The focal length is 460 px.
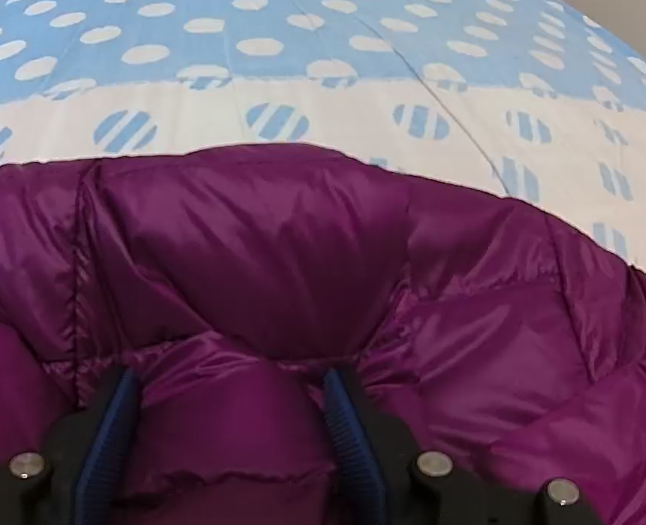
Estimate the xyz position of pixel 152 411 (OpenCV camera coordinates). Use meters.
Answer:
(-0.039, 0.036, 0.100)

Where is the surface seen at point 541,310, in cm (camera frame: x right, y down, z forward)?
(6.4, 1.3, 12.3)

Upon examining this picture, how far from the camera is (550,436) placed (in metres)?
0.10

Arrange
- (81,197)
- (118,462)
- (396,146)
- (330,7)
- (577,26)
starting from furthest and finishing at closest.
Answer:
(577,26)
(330,7)
(396,146)
(81,197)
(118,462)

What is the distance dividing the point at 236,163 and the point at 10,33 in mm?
300

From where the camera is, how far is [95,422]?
3.10 inches

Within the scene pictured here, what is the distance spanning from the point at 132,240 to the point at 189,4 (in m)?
0.28

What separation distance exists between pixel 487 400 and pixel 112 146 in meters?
0.17

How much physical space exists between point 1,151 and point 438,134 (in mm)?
209

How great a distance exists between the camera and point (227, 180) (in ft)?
0.37

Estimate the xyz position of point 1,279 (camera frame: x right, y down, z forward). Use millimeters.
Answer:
(-80, 4, 96)

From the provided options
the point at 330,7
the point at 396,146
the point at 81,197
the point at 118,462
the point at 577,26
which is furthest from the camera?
the point at 577,26

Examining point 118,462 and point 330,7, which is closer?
point 118,462

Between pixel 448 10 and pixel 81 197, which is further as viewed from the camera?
pixel 448 10

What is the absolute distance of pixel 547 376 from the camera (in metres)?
0.11

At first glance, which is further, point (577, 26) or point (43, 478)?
point (577, 26)

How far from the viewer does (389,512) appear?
6.8 cm

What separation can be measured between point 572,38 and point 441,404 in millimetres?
428

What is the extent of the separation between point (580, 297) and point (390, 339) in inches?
2.46

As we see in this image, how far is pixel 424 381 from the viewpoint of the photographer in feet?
0.38

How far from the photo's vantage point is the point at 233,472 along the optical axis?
0.285 ft

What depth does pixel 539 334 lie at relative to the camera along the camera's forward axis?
0.12m

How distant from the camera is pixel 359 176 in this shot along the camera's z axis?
122 millimetres
